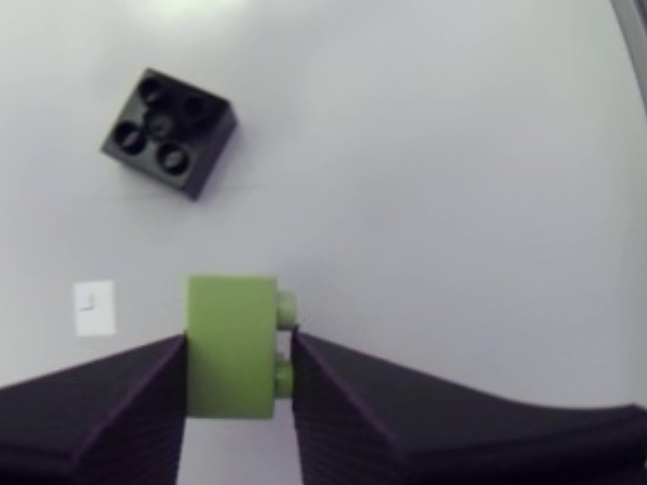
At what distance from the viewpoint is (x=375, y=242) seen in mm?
163

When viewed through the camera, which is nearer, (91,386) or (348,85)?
(91,386)

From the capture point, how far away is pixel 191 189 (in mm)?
152

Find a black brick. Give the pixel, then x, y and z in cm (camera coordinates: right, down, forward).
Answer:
(167, 133), at (-4.7, -3.3, 14.6)

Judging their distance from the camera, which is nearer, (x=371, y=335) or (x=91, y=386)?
(x=91, y=386)

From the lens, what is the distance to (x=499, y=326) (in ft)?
0.533

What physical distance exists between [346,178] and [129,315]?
86 millimetres

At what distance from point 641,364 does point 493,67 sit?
126mm

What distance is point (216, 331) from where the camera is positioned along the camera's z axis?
10.4 centimetres

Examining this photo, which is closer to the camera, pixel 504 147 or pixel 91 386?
pixel 91 386

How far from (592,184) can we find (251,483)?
0.160 m

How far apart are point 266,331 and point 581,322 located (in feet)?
0.398

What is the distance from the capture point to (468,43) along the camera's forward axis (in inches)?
6.78

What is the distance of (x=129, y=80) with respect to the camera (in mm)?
166

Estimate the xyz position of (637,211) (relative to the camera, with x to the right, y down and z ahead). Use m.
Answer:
(0.123, -0.010, 0.169)

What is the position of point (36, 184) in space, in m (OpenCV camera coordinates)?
(-0.104, -0.020, 0.160)

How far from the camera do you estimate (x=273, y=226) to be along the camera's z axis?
0.162 metres

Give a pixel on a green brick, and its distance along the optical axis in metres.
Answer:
(231, 331), 0.104 metres

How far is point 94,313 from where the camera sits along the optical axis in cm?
15.7
